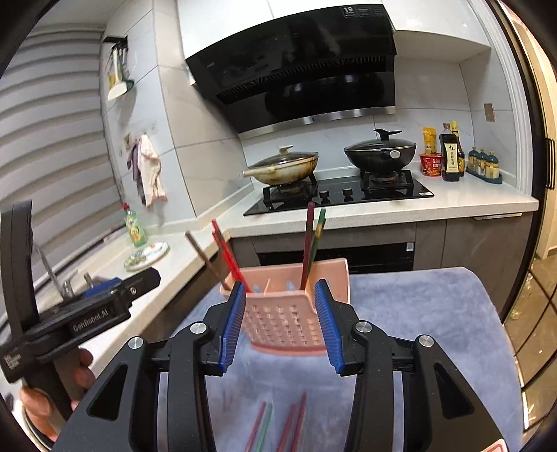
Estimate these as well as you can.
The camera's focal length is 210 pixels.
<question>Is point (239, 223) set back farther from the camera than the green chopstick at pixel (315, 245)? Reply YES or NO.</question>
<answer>YES</answer>
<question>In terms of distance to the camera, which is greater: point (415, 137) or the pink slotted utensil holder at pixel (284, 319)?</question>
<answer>point (415, 137)</answer>
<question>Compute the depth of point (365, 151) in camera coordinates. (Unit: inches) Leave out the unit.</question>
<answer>28.6</answer>
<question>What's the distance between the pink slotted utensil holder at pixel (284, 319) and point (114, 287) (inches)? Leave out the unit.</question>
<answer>9.3</answer>
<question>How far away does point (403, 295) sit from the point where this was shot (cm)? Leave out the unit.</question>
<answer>37.1</answer>
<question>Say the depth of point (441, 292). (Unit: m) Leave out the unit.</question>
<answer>0.334</answer>
